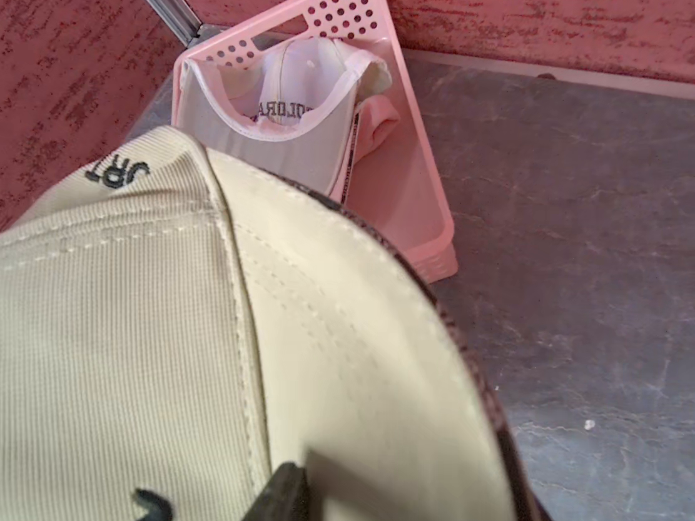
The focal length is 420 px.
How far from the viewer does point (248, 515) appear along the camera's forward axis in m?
0.080

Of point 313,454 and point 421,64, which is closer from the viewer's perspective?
point 313,454

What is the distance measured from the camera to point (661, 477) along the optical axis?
10.24 inches

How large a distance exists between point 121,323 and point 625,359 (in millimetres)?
320

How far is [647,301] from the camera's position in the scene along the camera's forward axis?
0.298m

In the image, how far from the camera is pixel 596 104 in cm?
37.1

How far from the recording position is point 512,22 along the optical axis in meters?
0.412

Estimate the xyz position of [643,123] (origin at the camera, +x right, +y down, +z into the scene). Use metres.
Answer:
(0.265, -0.114, 0.347)

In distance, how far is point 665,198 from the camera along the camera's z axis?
0.318 m

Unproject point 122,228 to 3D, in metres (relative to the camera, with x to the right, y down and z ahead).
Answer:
(-0.056, -0.008, 0.114)

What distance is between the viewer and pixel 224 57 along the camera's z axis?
1.686 ft

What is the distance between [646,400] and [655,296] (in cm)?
7.3

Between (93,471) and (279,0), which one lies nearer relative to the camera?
(93,471)

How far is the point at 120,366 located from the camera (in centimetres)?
11.0

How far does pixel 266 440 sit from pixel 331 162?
1.064 feet

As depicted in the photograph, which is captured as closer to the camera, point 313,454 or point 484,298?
point 313,454

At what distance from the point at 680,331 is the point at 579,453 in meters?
0.111

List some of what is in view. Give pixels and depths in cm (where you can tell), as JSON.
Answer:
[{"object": "white cap", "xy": [303, 81], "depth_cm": 45.9}, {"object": "brim", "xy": [382, 399]}, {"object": "pink basket", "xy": [415, 172]}]
